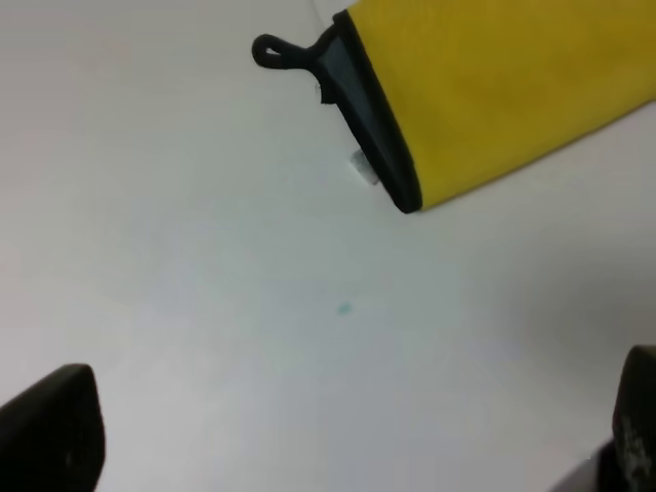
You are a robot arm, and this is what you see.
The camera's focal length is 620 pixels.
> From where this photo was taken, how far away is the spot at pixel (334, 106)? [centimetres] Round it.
about 42 centimetres
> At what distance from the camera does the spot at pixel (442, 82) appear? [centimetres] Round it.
about 39 centimetres
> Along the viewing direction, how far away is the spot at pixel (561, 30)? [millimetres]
about 387 millimetres
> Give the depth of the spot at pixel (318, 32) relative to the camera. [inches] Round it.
about 17 inches
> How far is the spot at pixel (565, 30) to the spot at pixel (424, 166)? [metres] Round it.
about 0.12 metres
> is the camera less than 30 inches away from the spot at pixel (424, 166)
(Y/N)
Y
